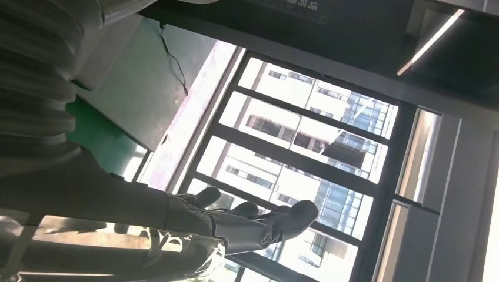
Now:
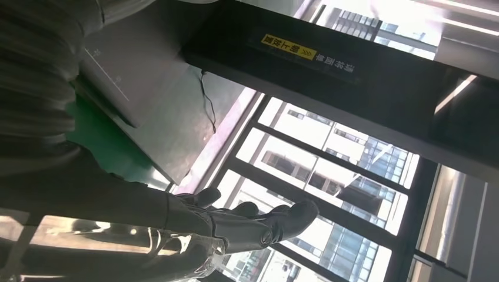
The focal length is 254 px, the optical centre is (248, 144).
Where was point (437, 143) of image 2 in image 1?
[403, 78]
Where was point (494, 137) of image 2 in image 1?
[459, 68]
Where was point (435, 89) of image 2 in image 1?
[402, 22]
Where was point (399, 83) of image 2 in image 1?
[365, 18]
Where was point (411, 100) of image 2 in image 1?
[378, 35]
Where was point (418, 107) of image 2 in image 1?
[384, 42]
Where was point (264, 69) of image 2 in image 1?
[222, 13]
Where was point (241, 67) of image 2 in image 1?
[197, 13]
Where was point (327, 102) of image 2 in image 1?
[291, 44]
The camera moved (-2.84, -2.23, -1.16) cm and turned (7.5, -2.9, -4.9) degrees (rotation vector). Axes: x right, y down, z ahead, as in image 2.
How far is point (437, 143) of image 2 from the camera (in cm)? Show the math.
Same point in image 1: (403, 78)
Lens distortion: small
Corrected for the turn = (403, 78) rotated by (-7.5, 2.9, 4.9) degrees = (421, 125)
Shift in y = 125 − 143 = -18 px
Pixels from centre = 125 − 144 = -19 px
Depth = (focal length × move down − pixels from centre × move ahead) ÷ shift = (254 × (-2.23) − (-19) × (-1.16)) ÷ (-18) = (-566.42 − 22.04) ÷ (-18) = -588.46 ÷ (-18) = 32.7 cm
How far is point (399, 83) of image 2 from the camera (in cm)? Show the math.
Same point in image 1: (365, 18)
Lens distortion: small
Corrected for the turn = (365, 18) rotated by (-7.5, 2.9, 4.9) degrees = (383, 65)
Shift in y = 65 − 83 = -18 px
Pixels from centre = 65 − 144 = -79 px
Depth = (focal length × move down − pixels from centre × move ahead) ÷ shift = (254 × (-2.23) − (-79) × (-1.16)) ÷ (-18) = (-566.42 − 91.64) ÷ (-18) = -658.06 ÷ (-18) = 36.6 cm
